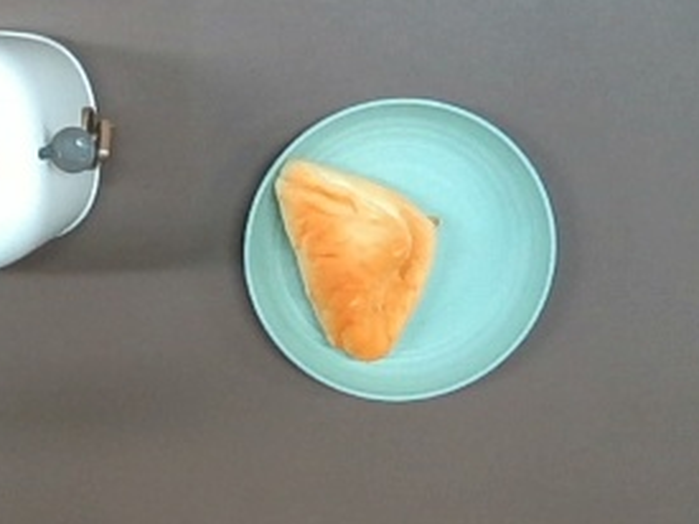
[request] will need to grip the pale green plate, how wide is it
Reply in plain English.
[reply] To fit around the pale green plate, the fingers should spread 0.201 metres.
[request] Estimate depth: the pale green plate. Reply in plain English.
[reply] The depth of the pale green plate is 0.633 metres.
